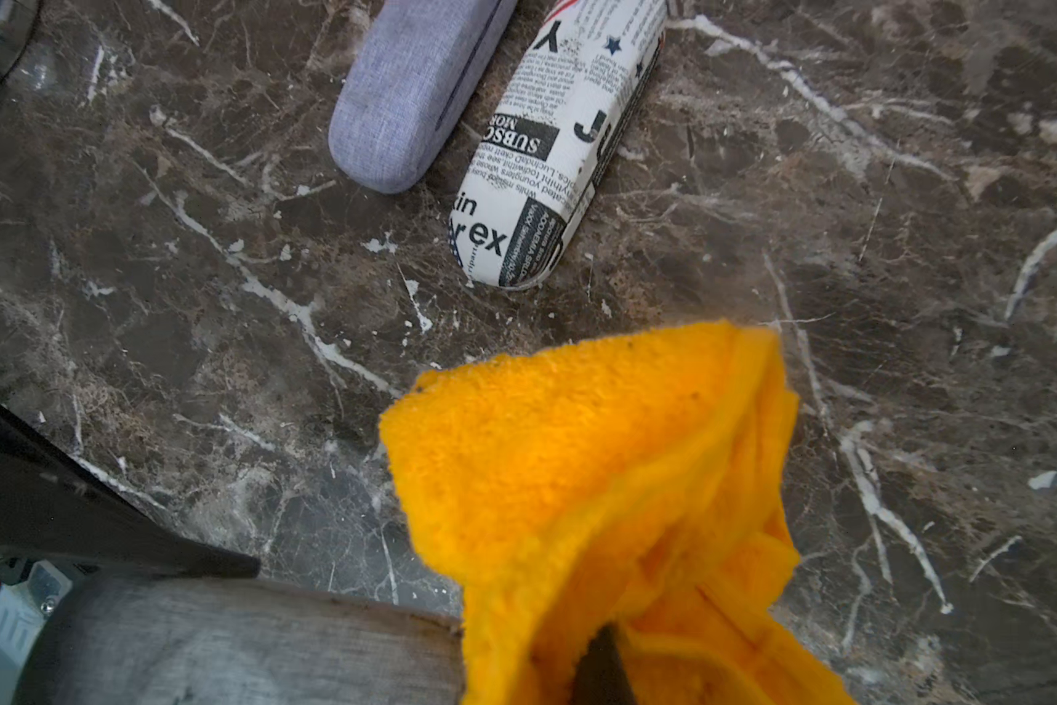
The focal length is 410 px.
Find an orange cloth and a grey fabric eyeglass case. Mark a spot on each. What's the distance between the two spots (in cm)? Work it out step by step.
Orange cloth: at (585, 465), depth ~ 8.1 cm
Grey fabric eyeglass case: at (430, 44), depth ~ 21.1 cm
Offset in the image plane ~ 18.4 cm
Depth offset = 21.1 - 8.1 = 13.0 cm
Total distance = sqrt(offset in the image plane**2 + depth offset**2) = sqrt(18.4**2 + 13.0**2) = 22.5 cm
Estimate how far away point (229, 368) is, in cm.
27.1
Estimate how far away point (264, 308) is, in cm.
26.8
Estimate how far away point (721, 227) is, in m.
0.214
